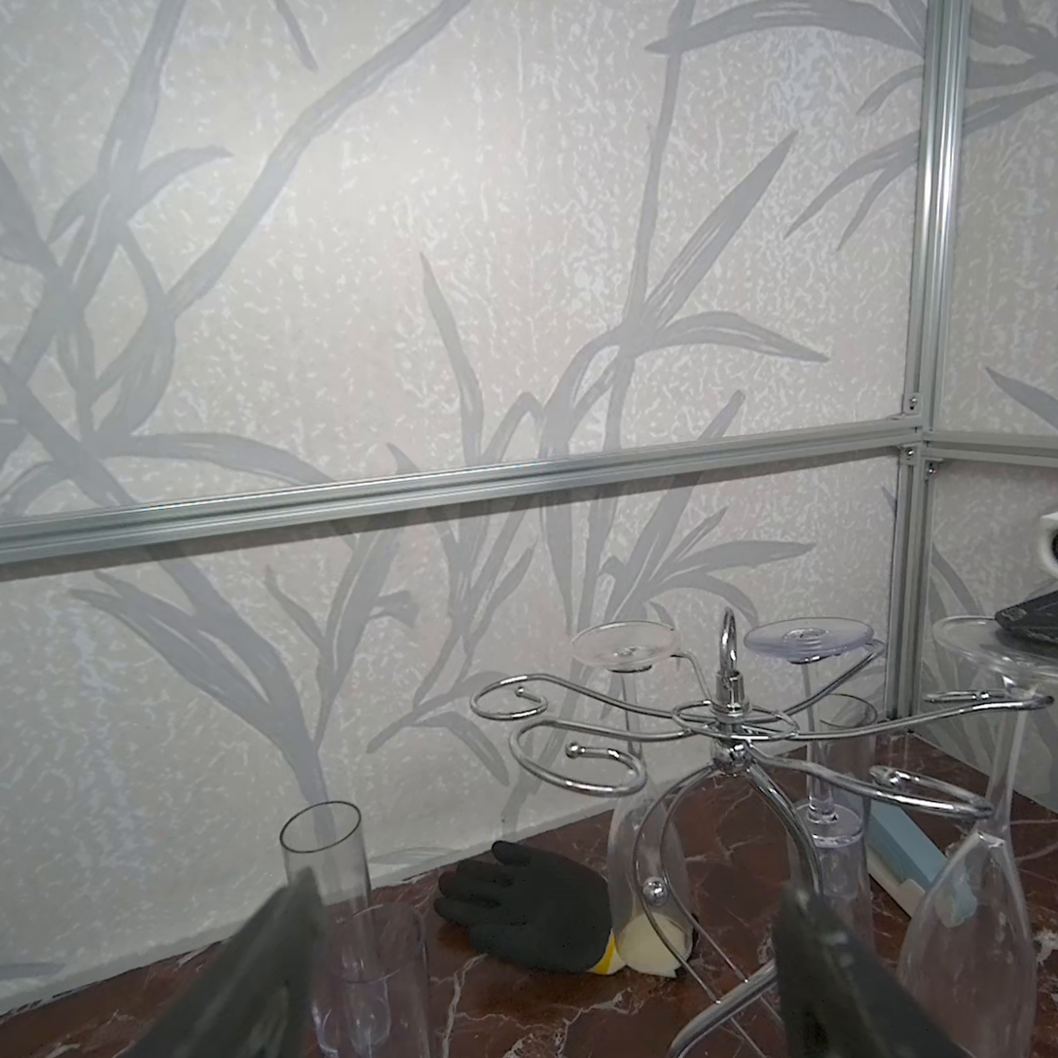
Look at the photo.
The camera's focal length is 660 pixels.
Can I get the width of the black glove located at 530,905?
0.111 metres

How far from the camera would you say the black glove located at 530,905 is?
0.606 metres

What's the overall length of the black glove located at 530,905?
0.176 metres

